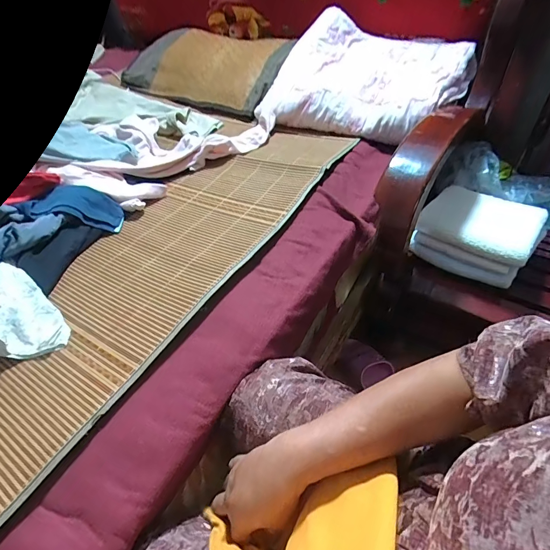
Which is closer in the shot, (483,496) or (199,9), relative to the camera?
(483,496)

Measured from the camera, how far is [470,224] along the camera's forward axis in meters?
0.76

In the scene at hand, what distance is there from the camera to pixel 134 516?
36.8cm

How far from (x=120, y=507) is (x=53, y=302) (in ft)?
1.06

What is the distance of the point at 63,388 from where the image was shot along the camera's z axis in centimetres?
45.6

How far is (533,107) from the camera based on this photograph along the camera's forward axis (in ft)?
2.53

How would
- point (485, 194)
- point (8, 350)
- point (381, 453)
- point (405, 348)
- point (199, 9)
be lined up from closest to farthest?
point (381, 453), point (8, 350), point (485, 194), point (405, 348), point (199, 9)

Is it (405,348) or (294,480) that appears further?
(405,348)

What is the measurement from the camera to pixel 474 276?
2.191 ft

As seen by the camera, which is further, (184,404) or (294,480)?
(184,404)

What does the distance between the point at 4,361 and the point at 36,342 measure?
0.04 m

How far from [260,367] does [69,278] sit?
1.165ft

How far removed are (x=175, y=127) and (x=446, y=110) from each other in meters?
0.65

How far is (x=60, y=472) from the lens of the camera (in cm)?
38.8

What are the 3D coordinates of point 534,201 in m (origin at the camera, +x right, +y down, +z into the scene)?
(0.614, -0.174, 0.864)

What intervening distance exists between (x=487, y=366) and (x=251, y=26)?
128.4 cm

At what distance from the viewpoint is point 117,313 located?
1.780 ft

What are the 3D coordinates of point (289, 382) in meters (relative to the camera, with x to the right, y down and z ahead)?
(0.019, 0.136, 0.458)

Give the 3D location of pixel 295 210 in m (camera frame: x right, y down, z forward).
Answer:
(0.037, -0.116, 0.659)

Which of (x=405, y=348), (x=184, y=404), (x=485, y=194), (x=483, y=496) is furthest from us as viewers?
(x=405, y=348)

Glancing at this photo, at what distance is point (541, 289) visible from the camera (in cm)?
64.2

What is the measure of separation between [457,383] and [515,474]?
144 mm

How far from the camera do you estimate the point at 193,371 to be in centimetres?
45.9
